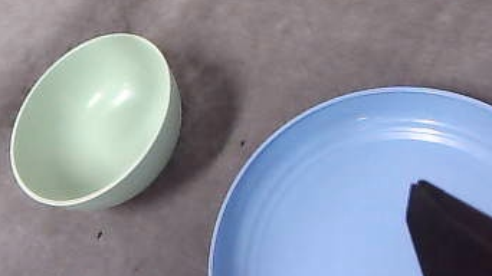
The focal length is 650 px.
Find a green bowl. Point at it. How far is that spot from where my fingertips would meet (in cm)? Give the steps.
Where the fingertips would meet: at (174, 203), depth ≈ 12.3 cm
Green bowl: at (95, 130), depth ≈ 51.8 cm
Ahead = object depth - fingertip depth = 51.8 - 12.3 = 39.5 cm
Right of the fingertips ≈ -6.0 cm
Down from the fingertips ≈ 3.6 cm
Distance = √(ahead² + right² + down²) = √(39.5² + (-6.0)² + 3.6²) = 40.1 cm
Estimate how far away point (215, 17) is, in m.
0.53
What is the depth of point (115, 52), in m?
0.51
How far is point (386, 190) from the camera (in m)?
0.37
